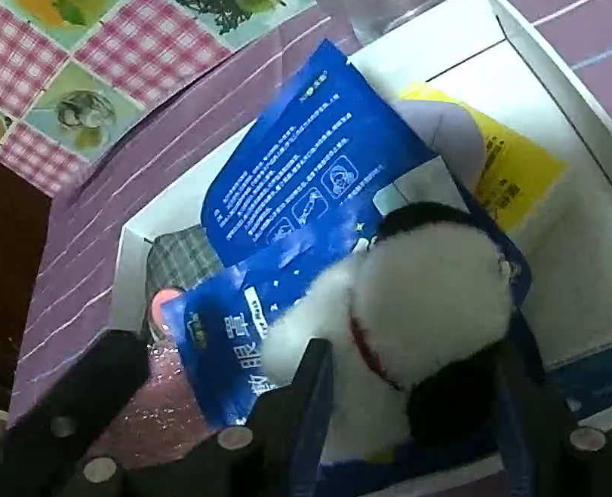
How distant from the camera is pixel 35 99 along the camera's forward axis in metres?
0.446

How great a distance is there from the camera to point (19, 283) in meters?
0.821

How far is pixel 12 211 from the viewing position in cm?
63.5

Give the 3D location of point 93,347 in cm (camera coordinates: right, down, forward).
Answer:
(-6.5, 2.9, 12.7)

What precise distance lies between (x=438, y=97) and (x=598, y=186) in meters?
0.083

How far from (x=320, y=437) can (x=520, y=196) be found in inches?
4.05

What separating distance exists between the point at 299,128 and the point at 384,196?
0.170ft

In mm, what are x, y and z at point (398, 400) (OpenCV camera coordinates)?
(23, 40, 115)

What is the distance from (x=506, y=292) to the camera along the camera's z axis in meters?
0.113

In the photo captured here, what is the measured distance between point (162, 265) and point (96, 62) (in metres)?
0.309

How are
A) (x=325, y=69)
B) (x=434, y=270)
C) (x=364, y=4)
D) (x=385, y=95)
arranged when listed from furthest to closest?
(x=385, y=95) → (x=364, y=4) → (x=325, y=69) → (x=434, y=270)

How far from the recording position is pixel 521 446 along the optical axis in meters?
0.075

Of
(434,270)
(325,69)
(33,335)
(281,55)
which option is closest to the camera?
(434,270)

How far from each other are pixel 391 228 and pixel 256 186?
78mm

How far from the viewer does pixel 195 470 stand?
7.4cm

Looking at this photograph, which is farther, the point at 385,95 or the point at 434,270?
the point at 385,95

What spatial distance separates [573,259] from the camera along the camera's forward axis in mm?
142

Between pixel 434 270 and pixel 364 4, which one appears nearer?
pixel 434 270

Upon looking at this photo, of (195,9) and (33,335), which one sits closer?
(195,9)

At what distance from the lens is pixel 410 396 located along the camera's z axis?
113 millimetres

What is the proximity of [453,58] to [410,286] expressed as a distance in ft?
0.522

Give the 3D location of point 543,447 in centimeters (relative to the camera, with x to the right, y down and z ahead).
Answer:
(4.2, 3.7, 7.1)

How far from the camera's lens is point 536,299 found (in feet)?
0.477
